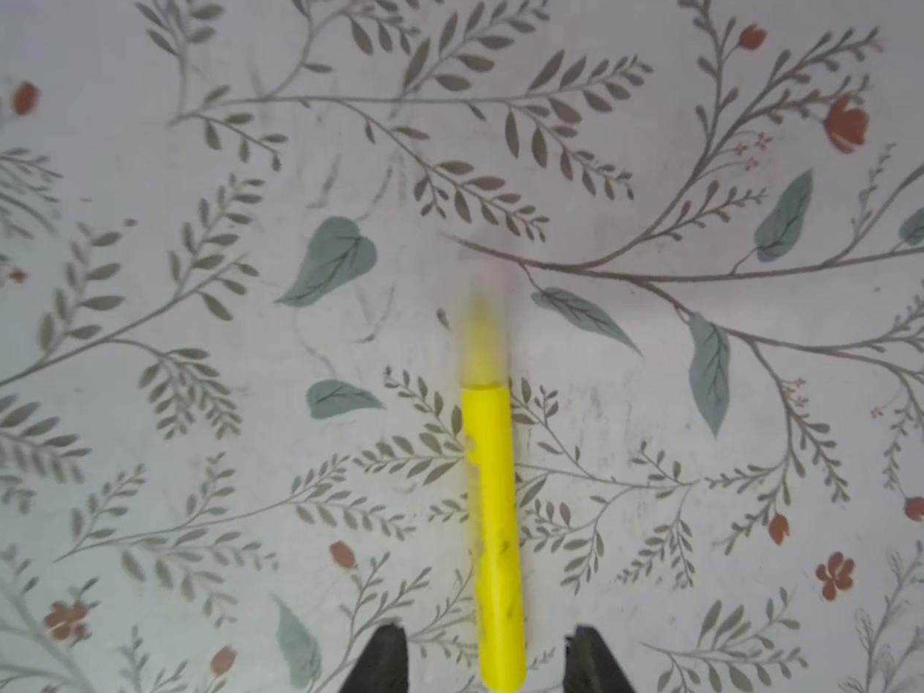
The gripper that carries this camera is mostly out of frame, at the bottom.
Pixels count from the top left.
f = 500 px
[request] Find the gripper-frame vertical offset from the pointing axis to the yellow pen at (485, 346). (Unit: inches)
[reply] up: 0.9 in
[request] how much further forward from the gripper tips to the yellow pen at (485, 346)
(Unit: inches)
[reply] approx. 3.2 in
